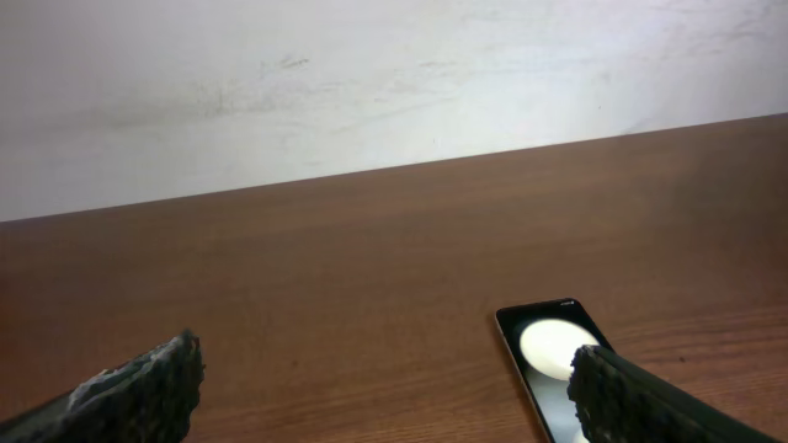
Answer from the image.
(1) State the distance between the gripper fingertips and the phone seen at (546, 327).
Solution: About 9.6 inches.
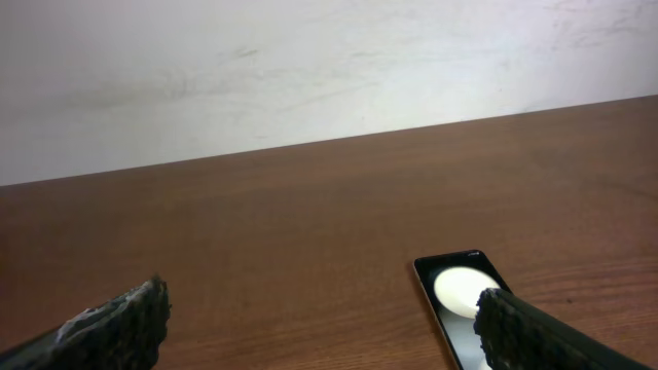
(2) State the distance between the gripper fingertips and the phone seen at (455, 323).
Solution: About 8.4 inches.
